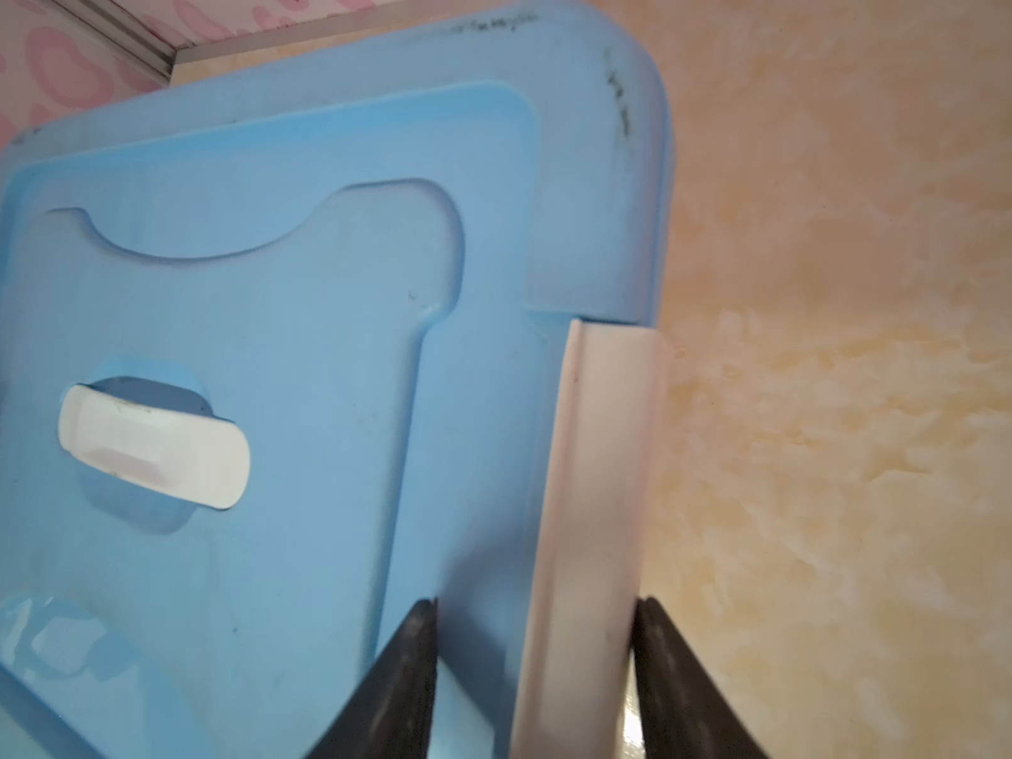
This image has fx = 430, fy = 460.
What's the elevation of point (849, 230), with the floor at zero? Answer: 0.0cm.
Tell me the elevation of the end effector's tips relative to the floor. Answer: 17.1cm.
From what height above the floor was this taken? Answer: 26.3cm.
